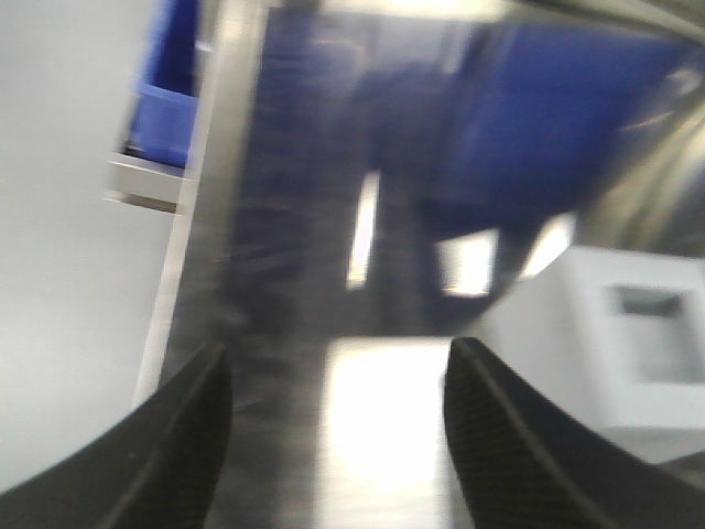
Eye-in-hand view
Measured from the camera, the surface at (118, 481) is 0.068 meters away.
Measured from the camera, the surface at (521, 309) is 0.305 meters away.
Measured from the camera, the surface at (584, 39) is 0.546 meters away.
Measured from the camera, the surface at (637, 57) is 0.554 meters away.
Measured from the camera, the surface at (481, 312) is 0.335 meters away.
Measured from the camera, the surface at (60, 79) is 1.353 meters away.
